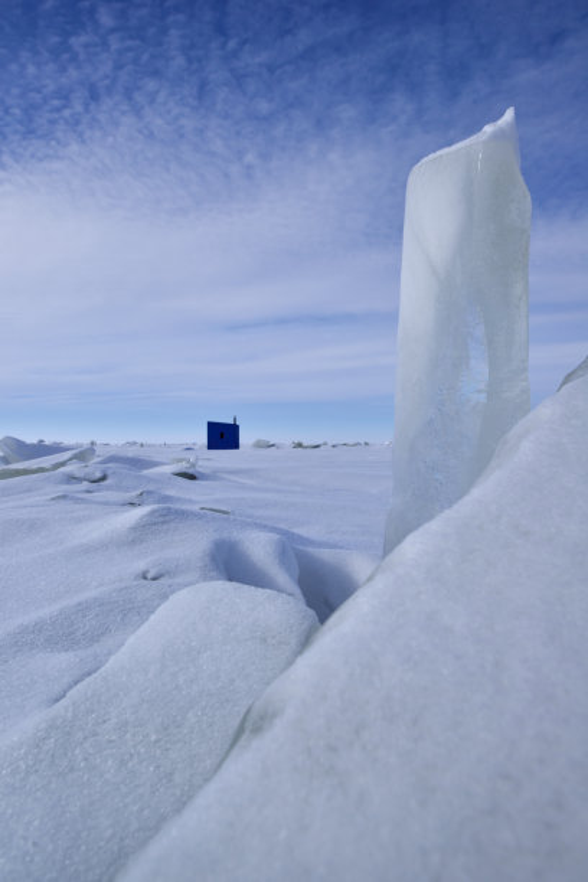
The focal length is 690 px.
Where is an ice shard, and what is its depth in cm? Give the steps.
Location: (459, 320)
Endpoints: (389, 549), (510, 108)
Size in pixels = √((510 - 389)² + (549 - 108)²) = 457 px
Physical size ≈ 115.0 cm
Distance from the camera = focal length · physical size / size in pixels = 690 · 115.0 / 457 = 173.6 cm
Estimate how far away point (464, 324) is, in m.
1.731
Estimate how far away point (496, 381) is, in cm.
173.5
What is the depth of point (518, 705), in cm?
78.9
